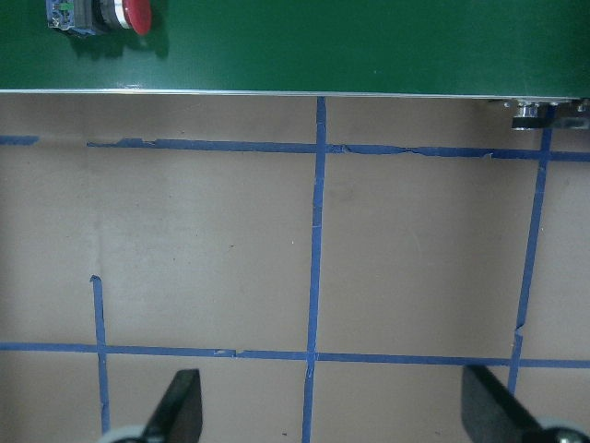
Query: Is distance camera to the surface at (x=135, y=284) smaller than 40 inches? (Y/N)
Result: Y
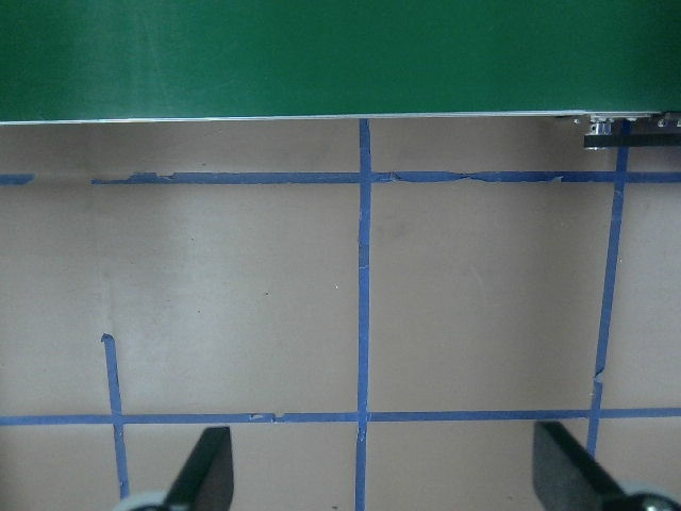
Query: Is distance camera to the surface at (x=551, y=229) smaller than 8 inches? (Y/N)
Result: N
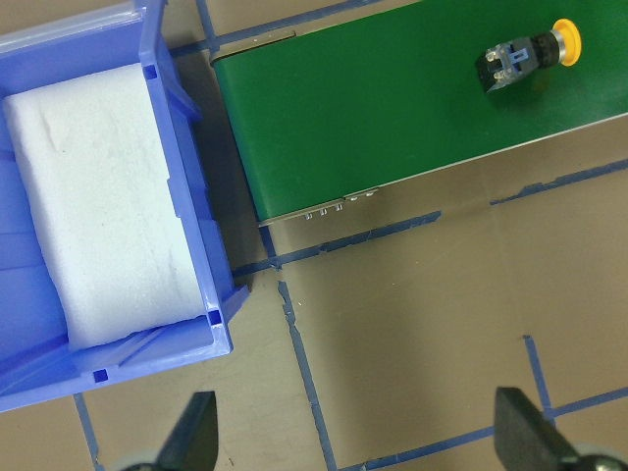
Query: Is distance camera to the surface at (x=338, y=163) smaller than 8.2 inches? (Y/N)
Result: N
